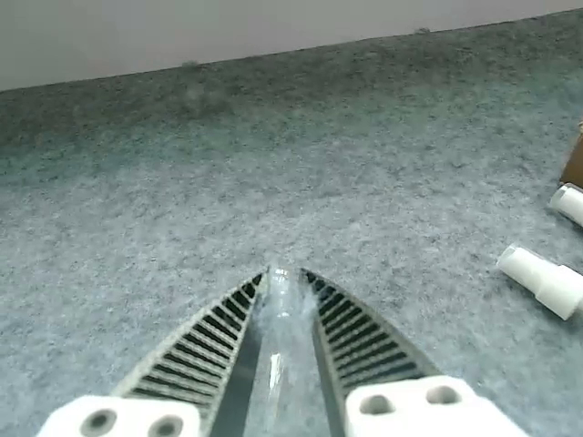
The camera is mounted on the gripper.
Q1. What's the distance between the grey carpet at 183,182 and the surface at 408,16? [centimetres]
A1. About 30.7 cm.

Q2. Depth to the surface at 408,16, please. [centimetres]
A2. About 44.3 cm.

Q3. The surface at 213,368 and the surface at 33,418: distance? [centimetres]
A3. About 15.8 cm.

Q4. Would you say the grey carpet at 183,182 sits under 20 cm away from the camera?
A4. No.

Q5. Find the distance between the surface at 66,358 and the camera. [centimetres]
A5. About 21.9 cm.

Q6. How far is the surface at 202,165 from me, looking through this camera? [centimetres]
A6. About 33.2 cm.

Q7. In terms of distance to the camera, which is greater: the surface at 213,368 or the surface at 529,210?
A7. The surface at 529,210.

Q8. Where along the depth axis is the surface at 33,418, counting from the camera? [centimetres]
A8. About 19.7 cm.

